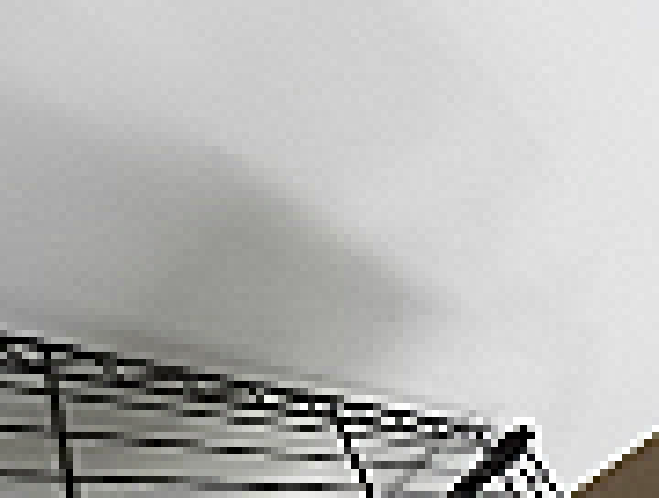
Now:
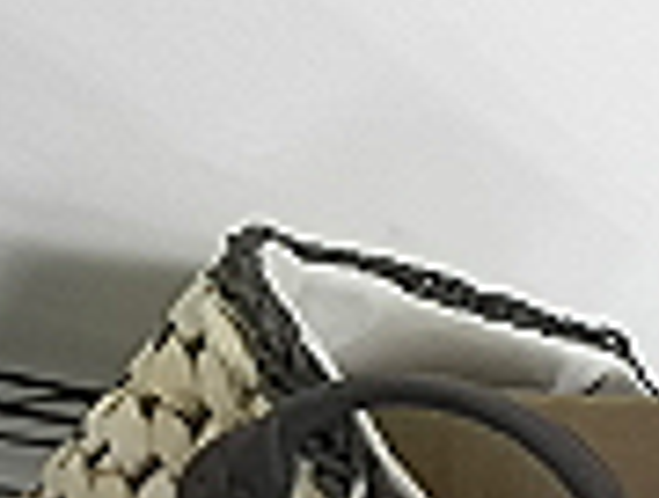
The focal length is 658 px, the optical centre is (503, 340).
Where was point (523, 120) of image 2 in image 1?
[355, 51]
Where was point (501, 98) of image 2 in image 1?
[327, 27]
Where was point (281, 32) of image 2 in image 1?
out of view
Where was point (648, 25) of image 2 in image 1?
out of view
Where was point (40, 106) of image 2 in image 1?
out of view
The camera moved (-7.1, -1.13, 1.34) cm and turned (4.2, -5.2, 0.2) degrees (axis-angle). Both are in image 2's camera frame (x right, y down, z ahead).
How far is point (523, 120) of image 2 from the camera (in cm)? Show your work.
Same point in image 1: (355, 51)
Lens distortion: small
Corrected for the turn = (355, 51) rotated by (-4.2, 5.2, -0.2) degrees = (419, 111)
Parallax in x = 419 − 523 = -104 px
Pixels from centre = 419 − 503 = -84 px
Depth = (focal length × move right − pixels from centre × move ahead) / parallax = (658 × (-7.1) − (-84) × 1.34) / (-104) = (-4671.8 − (-112.56)) / (-104) = -4559.24 / (-104) = 43.8 cm
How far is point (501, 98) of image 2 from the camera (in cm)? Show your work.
Same point in image 1: (327, 27)
Lens distortion: small
Corrected for the turn = (327, 27) rotated by (-4.2, 5.2, -0.2) degrees = (393, 90)
Parallax in x = 393 − 501 = -108 px
Pixels from centre = 393 − 503 = -110 px
Depth = (focal length × move right − pixels from centre × move ahead) / parallax = (658 × (-7.1) − (-110) × 1.34) / (-108) = (-4671.8 − (-147.4)) / (-108) = -4524.4 / (-108) = 41.9 cm
